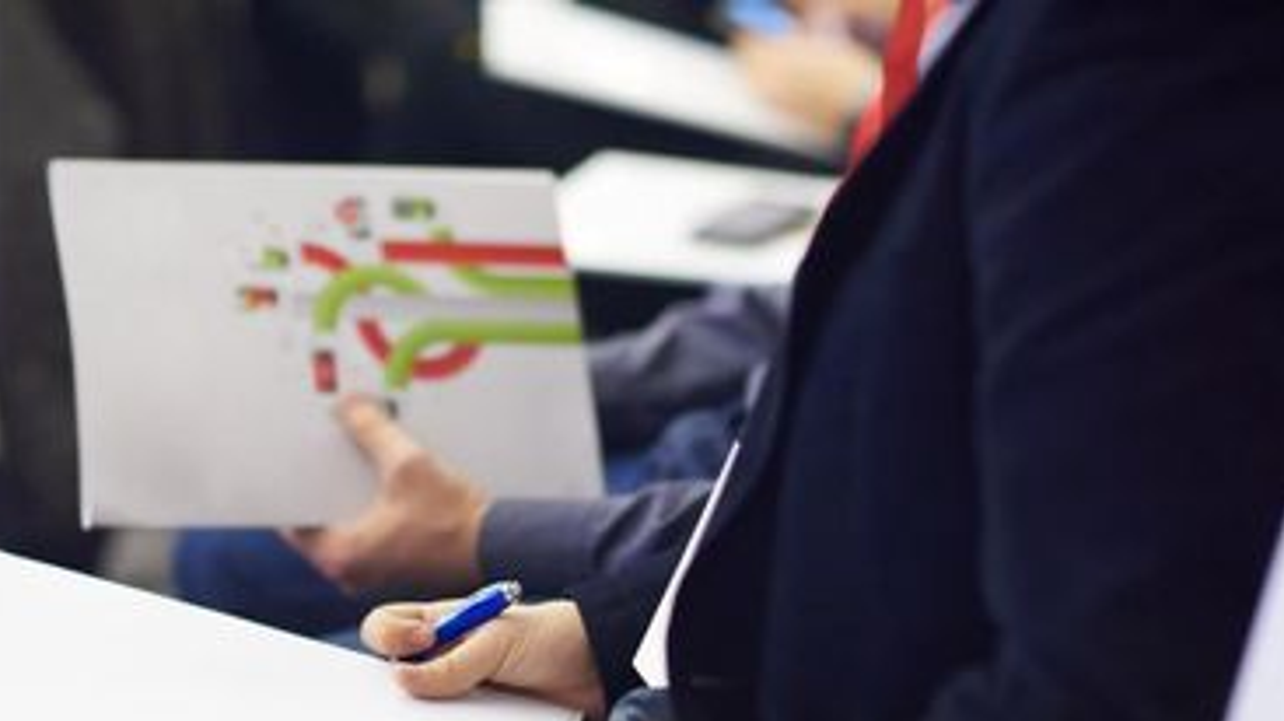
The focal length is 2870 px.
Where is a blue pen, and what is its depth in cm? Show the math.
Position in the image: (470, 617)
Edges: (407, 663), (516, 582)
Size in the image = √((516 - 407)² + (663 - 582)²) = 136 px
Actual size ≈ 5.9 cm
Depth = focal length · actual size / size in the image = 2870 · 5.9 / 136 = 124.5 cm
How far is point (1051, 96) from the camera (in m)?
0.976
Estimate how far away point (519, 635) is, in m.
1.255
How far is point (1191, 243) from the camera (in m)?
0.959
